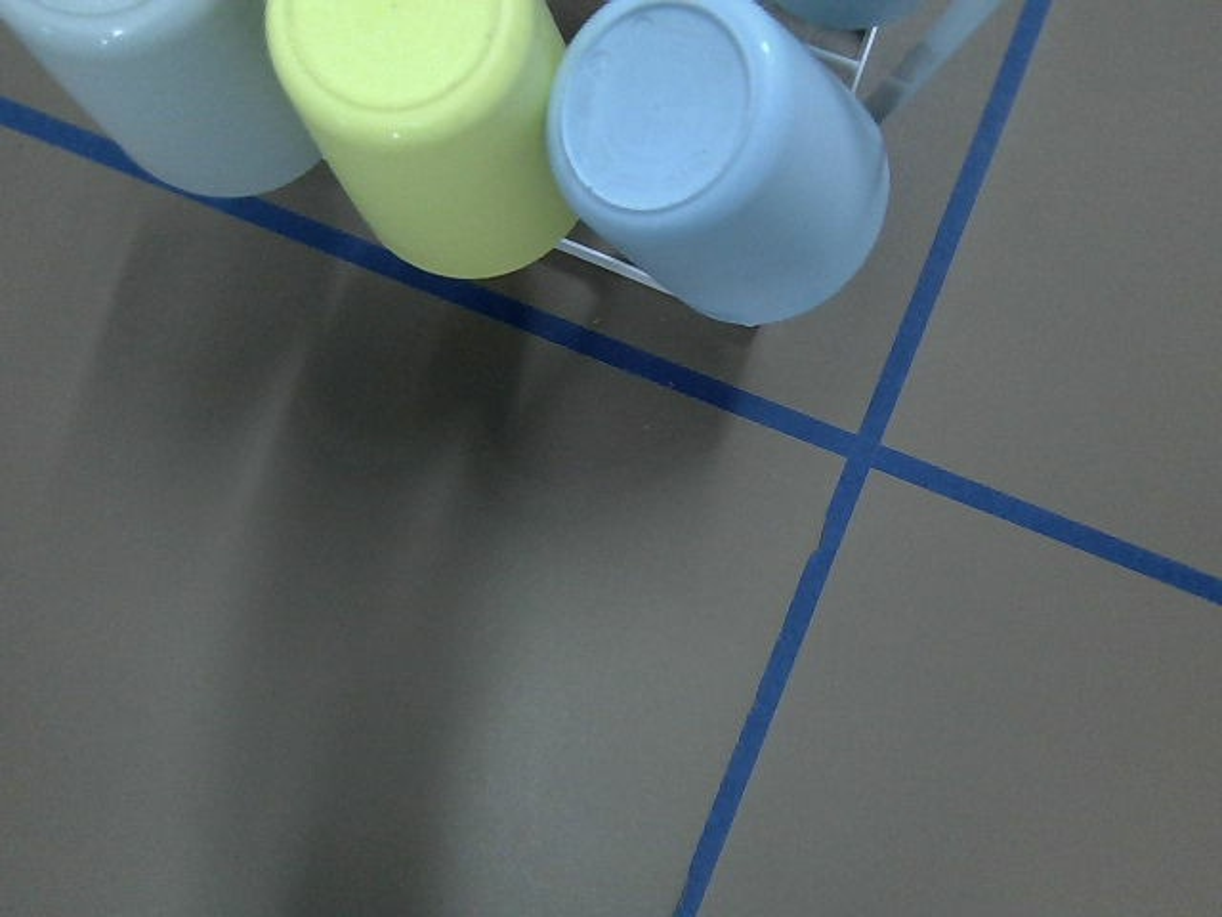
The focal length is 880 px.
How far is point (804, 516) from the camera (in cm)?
35.1
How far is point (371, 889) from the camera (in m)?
0.343
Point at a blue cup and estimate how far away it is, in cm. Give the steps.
Pixel: (711, 148)
Edge pixels: (631, 259), (803, 45)
Apparent size = √((803 - 631)² + (259 - 45)²) = 275 px
Actual size ≈ 5.8 cm
Distance = focal length × actual size / apparent size = 880 × 5.8 / 275 = 18.6 cm
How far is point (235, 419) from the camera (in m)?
0.336
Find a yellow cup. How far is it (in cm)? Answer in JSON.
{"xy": [417, 96], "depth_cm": 17.9}
